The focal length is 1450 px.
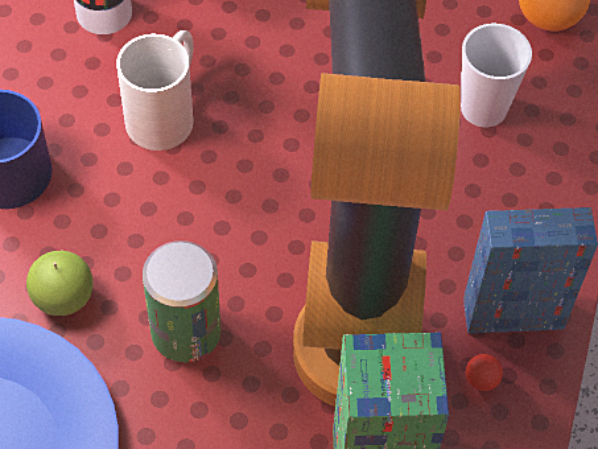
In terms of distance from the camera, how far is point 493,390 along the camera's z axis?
1355 millimetres

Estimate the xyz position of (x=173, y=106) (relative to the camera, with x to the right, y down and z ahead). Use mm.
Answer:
(-123, -116, 1426)

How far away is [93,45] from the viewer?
1549 mm

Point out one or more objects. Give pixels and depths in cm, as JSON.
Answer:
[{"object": "mug", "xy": [157, 107], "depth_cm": 141.8}, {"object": "cup", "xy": [493, 60], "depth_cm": 149.0}]

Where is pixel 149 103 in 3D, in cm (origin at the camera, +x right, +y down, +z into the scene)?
(-14.5, -11.7, 141.2)

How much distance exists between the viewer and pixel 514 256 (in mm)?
1257

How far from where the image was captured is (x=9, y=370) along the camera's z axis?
1348 millimetres

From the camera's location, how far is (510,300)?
132.8cm

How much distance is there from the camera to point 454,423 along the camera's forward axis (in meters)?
1.337

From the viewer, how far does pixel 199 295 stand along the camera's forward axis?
4.142 ft

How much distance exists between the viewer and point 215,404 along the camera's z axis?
1.342m
